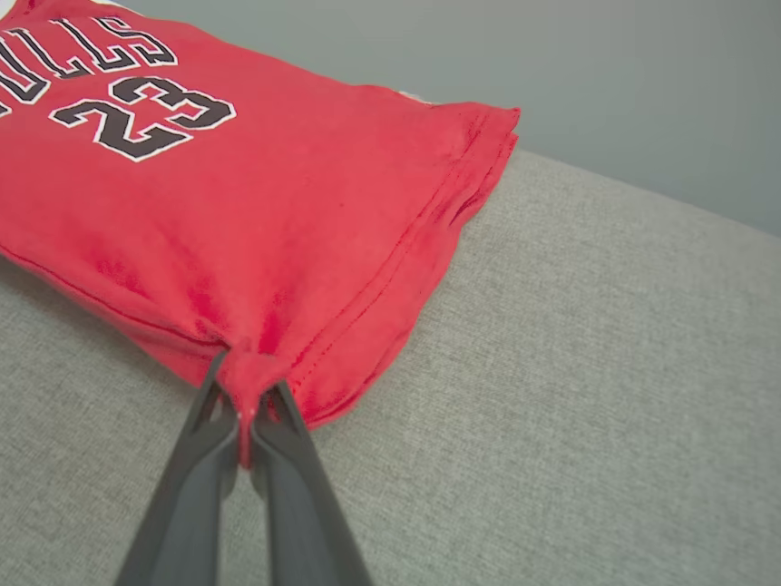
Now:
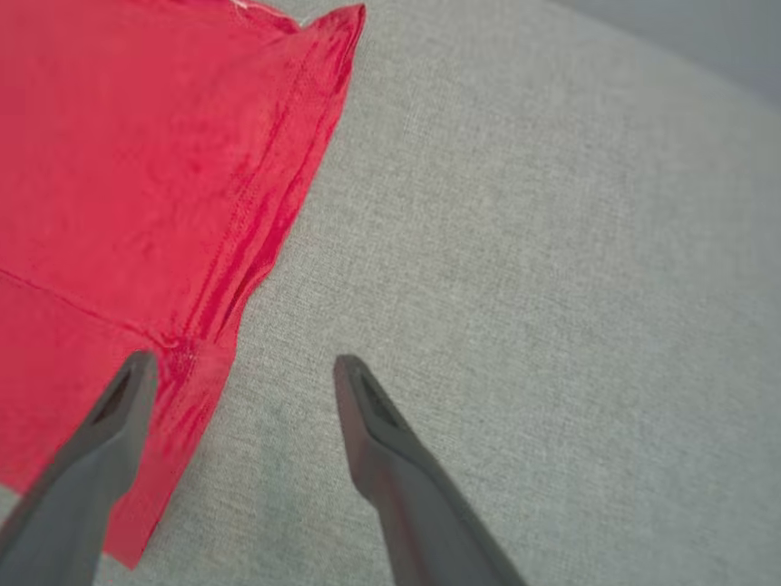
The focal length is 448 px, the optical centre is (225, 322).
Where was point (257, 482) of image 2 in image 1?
out of view
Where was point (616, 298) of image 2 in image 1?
out of view
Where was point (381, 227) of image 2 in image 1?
[575, 463]
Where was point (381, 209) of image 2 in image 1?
[571, 440]
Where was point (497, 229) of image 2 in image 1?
[718, 474]
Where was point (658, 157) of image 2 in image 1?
out of view
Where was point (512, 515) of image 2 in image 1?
out of view
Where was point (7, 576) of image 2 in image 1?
on the gripper
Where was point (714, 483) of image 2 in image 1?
out of view
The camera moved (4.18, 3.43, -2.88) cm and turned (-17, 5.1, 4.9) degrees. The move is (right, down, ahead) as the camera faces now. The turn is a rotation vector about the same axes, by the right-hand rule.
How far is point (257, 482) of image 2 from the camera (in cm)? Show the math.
Match in image 1: out of view, so can't triangulate
Depth: about 17.5 cm
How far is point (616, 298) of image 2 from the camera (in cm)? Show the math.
Match in image 1: out of view, so can't triangulate
Depth: about 20.2 cm
